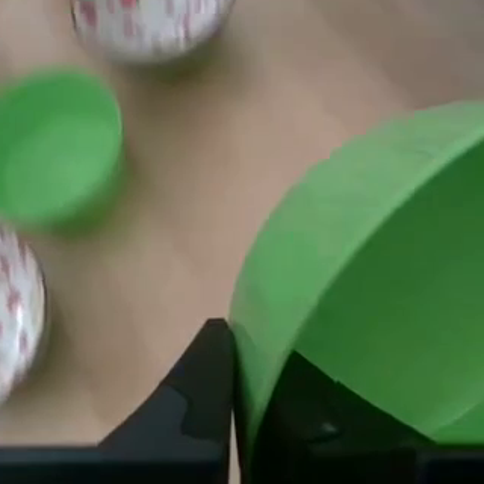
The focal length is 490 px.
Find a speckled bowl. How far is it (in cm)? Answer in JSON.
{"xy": [152, 12], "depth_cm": 39.5}
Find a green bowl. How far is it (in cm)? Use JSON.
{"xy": [469, 277], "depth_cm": 13.2}
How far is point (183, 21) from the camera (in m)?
0.391
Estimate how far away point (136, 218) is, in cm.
35.3
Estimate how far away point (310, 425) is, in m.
0.062
